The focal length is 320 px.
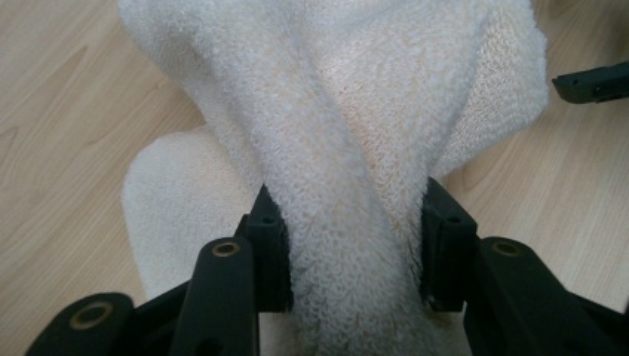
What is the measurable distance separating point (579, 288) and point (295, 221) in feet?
0.67

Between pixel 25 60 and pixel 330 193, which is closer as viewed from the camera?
pixel 330 193

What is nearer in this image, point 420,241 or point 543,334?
point 543,334

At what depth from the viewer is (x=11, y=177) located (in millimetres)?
206

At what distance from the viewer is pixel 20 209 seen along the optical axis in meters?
0.20

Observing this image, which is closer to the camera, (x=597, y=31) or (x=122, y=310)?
(x=122, y=310)

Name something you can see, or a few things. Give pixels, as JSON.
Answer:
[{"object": "towel", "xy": [334, 95]}]

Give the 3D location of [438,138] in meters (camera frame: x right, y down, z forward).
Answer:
(0.036, -0.012, 0.093)

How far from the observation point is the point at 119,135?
212 mm

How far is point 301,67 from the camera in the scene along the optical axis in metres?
0.09

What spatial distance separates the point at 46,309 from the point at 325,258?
20.5cm

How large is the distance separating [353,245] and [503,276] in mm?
31

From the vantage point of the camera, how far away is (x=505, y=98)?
0.10 metres

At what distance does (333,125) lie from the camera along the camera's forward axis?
8.4 centimetres

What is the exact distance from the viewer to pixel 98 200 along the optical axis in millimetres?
202

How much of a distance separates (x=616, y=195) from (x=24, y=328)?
0.37m

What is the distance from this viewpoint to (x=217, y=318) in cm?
5.3

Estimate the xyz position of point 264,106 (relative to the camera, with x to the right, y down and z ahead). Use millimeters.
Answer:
(-13, -19, 85)
